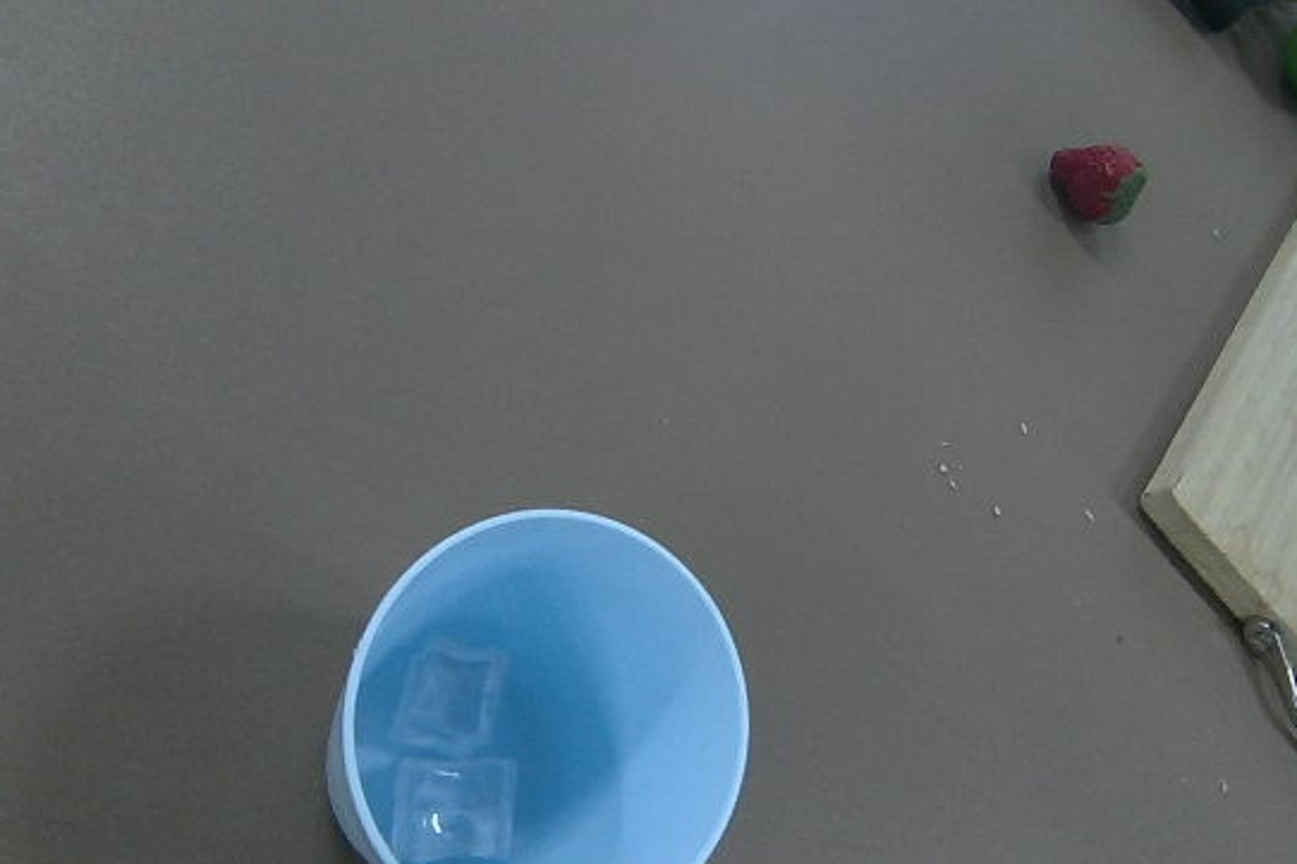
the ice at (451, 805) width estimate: 3 cm.
